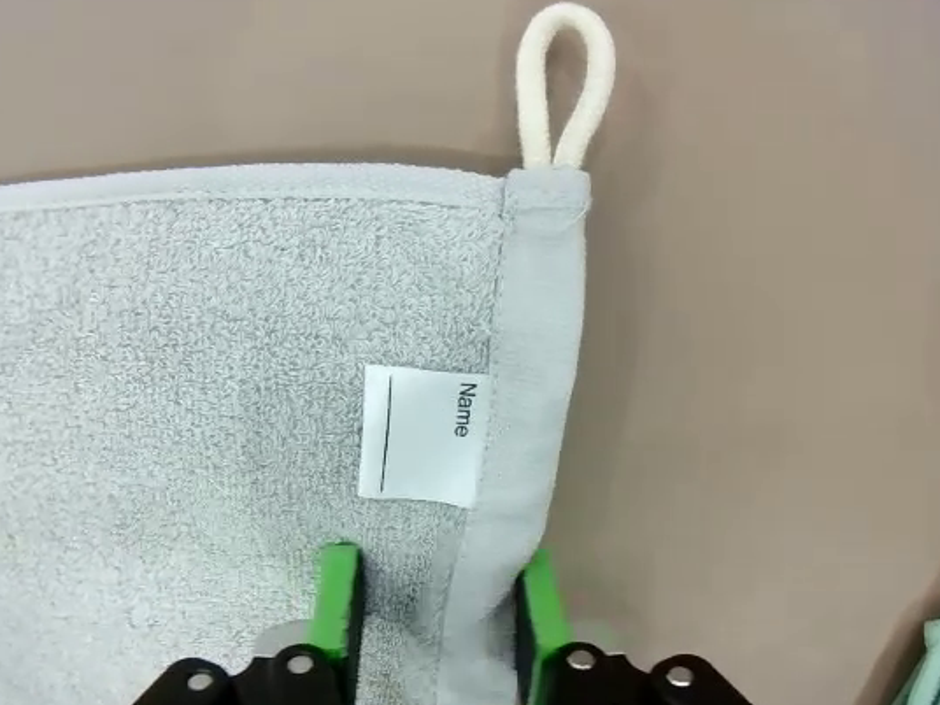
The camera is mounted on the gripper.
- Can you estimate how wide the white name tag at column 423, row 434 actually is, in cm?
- 2.8cm.
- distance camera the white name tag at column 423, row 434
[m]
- 0.143m.
